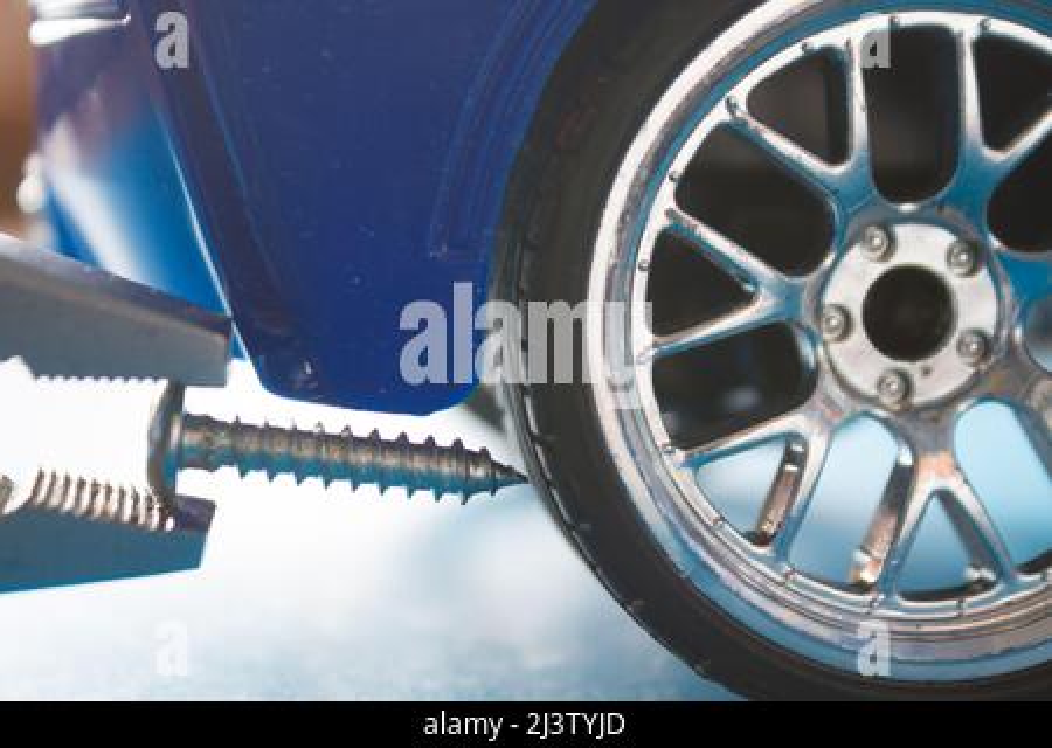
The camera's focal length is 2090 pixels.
Operator: How long is the large metal screw at (314, 456) please? Give it in mm. Number only.
Robot: 17
